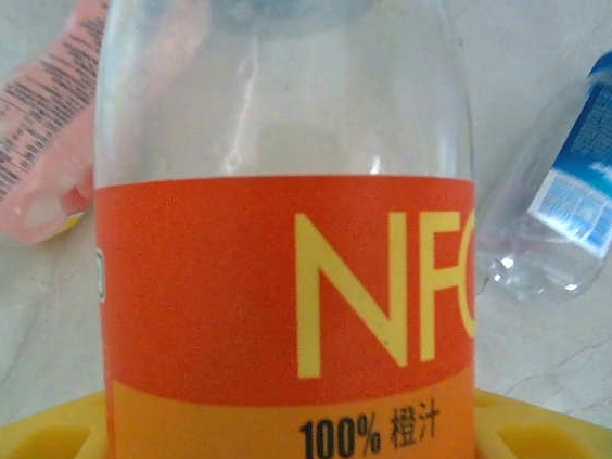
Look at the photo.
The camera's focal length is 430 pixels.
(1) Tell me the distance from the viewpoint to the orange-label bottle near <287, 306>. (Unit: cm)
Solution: 4.6 centimeters
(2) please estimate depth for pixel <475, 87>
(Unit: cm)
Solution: 29.3 centimeters
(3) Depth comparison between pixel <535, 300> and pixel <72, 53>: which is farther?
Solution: pixel <535, 300>
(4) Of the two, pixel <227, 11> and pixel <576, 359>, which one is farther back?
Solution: pixel <576, 359>
